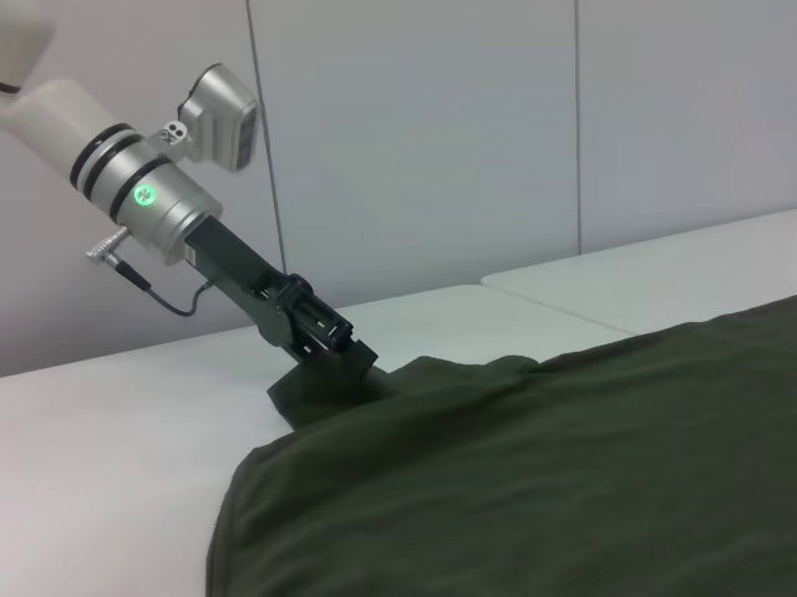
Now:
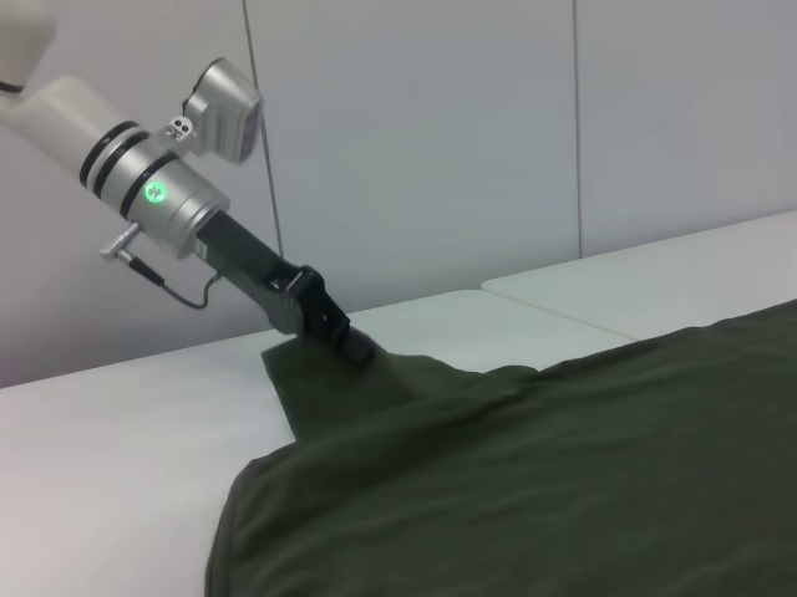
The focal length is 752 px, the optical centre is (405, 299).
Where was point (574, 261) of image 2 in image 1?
[573, 257]
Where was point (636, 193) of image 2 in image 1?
[635, 190]
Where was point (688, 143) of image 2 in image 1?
[686, 141]
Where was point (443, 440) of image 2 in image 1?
[444, 430]
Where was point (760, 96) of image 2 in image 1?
[759, 95]
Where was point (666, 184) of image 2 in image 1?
[665, 182]
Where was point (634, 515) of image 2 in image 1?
[635, 504]
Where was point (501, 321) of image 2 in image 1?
[500, 315]
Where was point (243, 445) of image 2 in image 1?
[243, 435]
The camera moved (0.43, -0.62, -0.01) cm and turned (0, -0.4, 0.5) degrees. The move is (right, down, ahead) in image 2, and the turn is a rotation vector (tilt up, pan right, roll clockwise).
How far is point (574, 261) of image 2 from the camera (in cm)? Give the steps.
Match in image 1: (573, 257)
Lens distortion: small
With the camera's turn undone = (573, 257) rotated by (0, 0.4, -0.5) degrees = (578, 255)
Parallax in y = 255 - 261 = -6 px, too small to triangulate
Depth ≈ 97.1 cm
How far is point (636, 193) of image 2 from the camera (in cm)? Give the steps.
Match in image 1: (635, 190)
Lens distortion: small
With the camera's turn undone = (635, 190) rotated by (0, 0.4, -0.5) degrees = (640, 188)
Parallax in y = 188 - 193 = -5 px, too small to triangulate
Depth ≈ 101.0 cm
